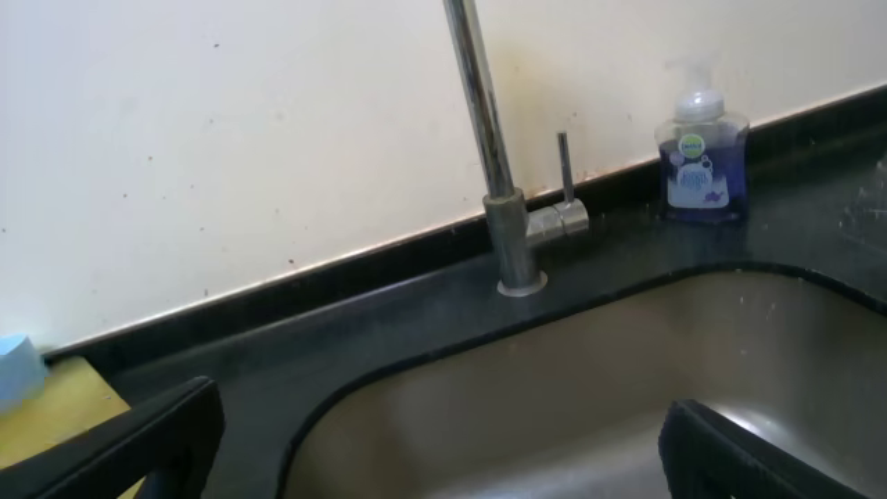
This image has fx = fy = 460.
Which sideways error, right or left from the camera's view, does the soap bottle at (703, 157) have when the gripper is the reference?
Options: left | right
right
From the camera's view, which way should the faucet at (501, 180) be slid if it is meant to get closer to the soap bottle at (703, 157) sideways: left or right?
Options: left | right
right
